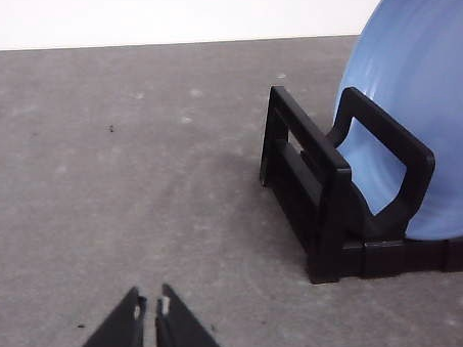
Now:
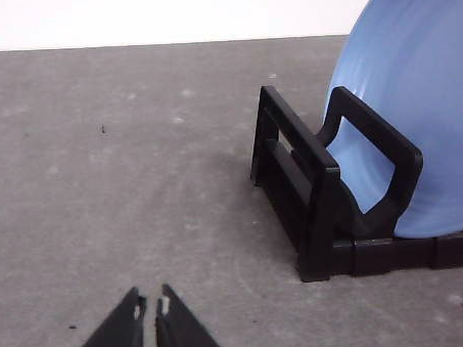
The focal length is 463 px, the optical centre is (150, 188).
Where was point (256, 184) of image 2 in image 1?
[264, 185]
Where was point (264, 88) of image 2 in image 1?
[273, 88]
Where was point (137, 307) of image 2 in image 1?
on the gripper
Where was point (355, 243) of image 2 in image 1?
[365, 244]
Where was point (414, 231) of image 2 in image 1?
[425, 233]
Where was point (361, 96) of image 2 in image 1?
[372, 97]
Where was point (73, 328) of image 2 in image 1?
[81, 327]
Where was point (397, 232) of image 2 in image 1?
[408, 234]
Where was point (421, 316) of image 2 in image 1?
[432, 319]
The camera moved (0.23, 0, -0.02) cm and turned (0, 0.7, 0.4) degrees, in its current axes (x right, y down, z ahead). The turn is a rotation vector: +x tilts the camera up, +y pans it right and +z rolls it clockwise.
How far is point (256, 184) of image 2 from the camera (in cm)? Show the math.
In image 1: (264, 185)
Lens distortion: small
Without the rotation = (264, 185) rotated by (0, -0.7, -0.4) degrees = (258, 184)
Parallax in x = 258 - 256 = 2 px, too small to triangulate
Depth ≈ 37.1 cm
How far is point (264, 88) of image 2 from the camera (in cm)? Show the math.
In image 1: (273, 88)
Lens distortion: small
Without the rotation = (273, 88) rotated by (0, -0.7, -0.4) degrees = (266, 87)
Parallax in x = 266 - 264 = 2 px, too small to triangulate
Depth ≈ 33.8 cm
